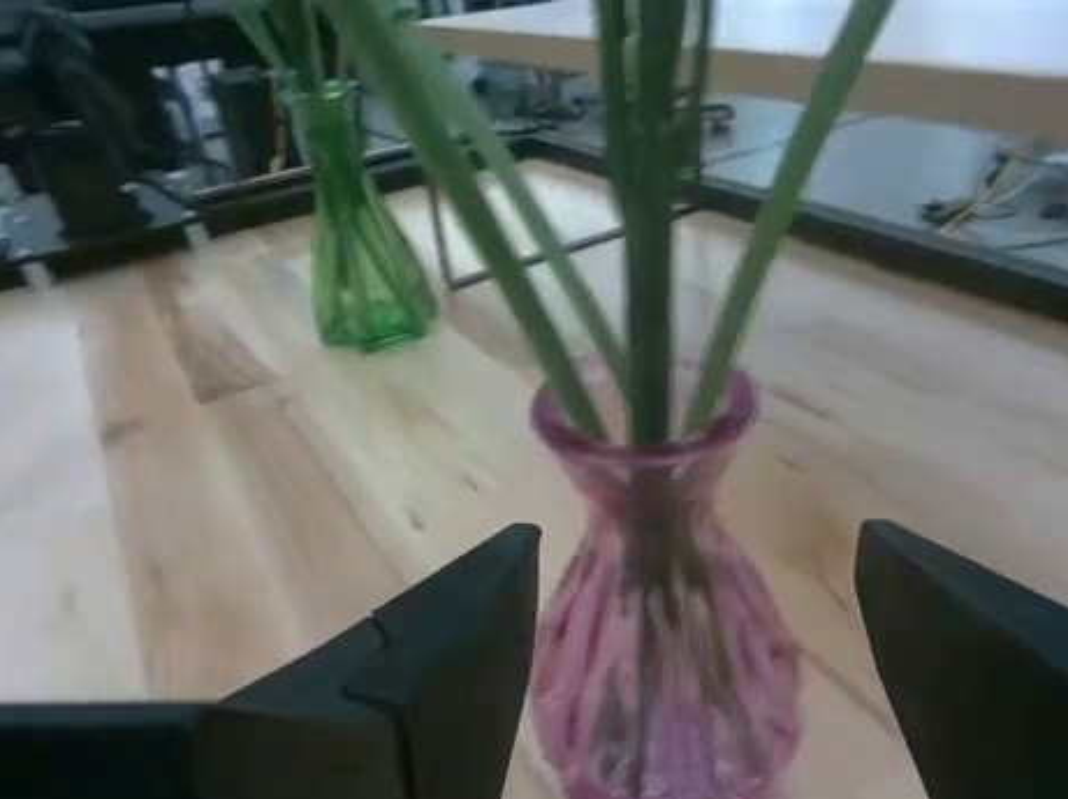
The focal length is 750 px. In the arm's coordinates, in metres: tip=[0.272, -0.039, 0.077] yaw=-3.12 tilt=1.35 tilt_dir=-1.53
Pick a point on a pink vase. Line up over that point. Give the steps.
Pink vase: pixel (663, 656)
Going straight down, the gripper lands at: (701, 768)
Error right in the picture ≈ -0.006 m
Error up in the picture ≈ 0.010 m
Picture right, in the arm's axes = (cos(yaw), sin(yaw)) = (cos(-3.12), sin(-3.12)) = (-1.000, -0.022)
Picture up, in the arm's axes = (-sin(yaw), cos(yaw)) = (0.022, -1.000)
Move = error right × picture right + error up × picture up = -0.006 × (-1.000, -0.022) + 0.010 × (0.022, -1.000) = (0.006, -0.010) m
New position = tip + move = (0.272, -0.039) + (0.006, -0.010) = (0.278, -0.049) m
Length of the move = √(0.006² + (-0.010)²) = 0.012 m
Lined up already (within 0.02 m)? 0.012 < 0.02, so yes
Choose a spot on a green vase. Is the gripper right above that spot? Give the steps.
Green vase: pixel (371, 288)
Going straight down, the gripper lands at: (701, 768)
Error right in the picture ≈ -0.153 m
Error up in the picture ≈ 0.289 m
Picture right, in the arm's axes = (cos(yaw), sin(yaw)) = (cos(-3.12), sin(-3.12)) = (-1.000, -0.022)
Picture up, in the arm's axes = (-sin(yaw), cos(yaw)) = (0.022, -1.000)
Move = error right × picture right + error up × picture up = -0.153 × (-1.000, -0.022) + 0.289 × (0.022, -1.000) = (0.159, -0.286) m
New position = tip + move = (0.272, -0.039) + (0.159, -0.286) = (0.431, -0.325) m
Length of the move = √(0.159² + (-0.286)²) = 0.327 m
Lined up (within 0.02 m)? 0.327 ≥ 0.02, so no
